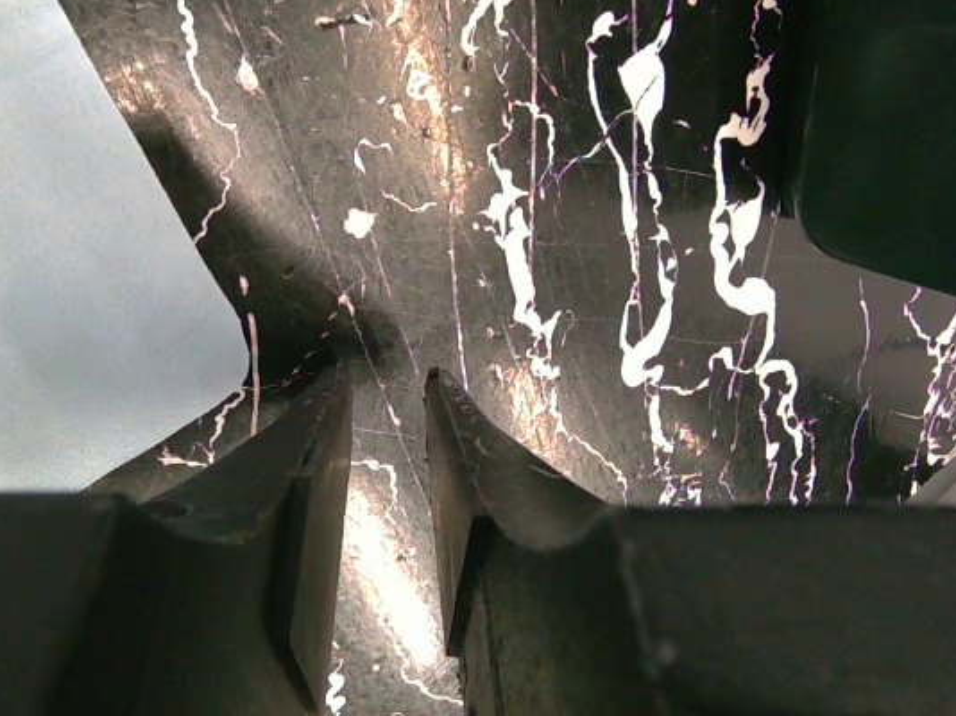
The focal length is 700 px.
the light blue cloth near <0, 197> distance from lens: 11 cm
side shift to align with the light blue cloth near <0, 197>: left 6 cm
